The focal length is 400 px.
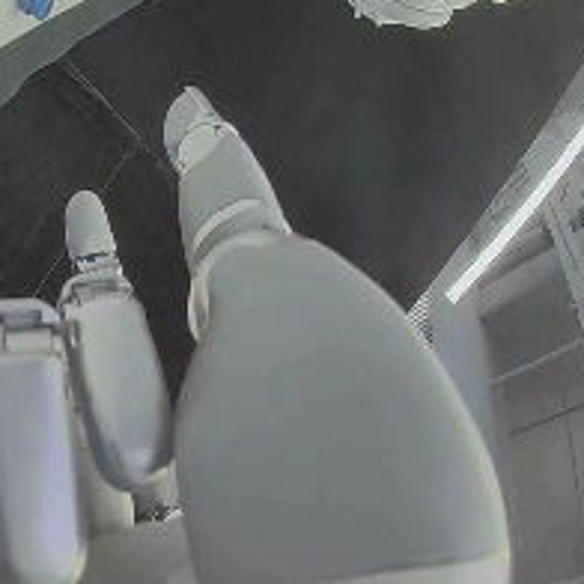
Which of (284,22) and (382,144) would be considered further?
(382,144)

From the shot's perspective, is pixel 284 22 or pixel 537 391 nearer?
pixel 284 22

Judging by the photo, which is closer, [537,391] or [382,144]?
[382,144]

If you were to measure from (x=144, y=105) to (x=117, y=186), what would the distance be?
163 mm

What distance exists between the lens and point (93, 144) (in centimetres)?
73.6

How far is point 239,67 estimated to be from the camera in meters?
0.808

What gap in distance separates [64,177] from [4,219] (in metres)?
0.143

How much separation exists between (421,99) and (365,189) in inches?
9.16

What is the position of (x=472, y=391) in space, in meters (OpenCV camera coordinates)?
(1.131, 0.487, 2.405)

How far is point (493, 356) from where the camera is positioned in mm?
2913

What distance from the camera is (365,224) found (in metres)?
1.094

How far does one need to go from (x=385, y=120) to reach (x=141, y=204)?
578 millimetres

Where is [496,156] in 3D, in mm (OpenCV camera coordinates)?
(546, -275, 993)

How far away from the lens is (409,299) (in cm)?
124.7

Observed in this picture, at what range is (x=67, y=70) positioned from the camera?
66.7cm

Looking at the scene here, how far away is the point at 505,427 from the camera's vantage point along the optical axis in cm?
263.9

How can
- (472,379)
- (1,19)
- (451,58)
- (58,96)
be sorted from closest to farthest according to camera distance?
(1,19) < (58,96) < (451,58) < (472,379)

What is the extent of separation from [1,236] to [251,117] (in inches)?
22.46

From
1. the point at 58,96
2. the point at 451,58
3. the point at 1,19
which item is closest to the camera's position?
the point at 1,19

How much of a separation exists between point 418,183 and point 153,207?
66.8cm

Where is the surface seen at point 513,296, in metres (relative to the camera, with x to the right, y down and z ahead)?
(1.688, 0.033, 2.880)

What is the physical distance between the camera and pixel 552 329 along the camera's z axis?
2553 millimetres

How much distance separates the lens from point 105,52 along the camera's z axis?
0.730 m
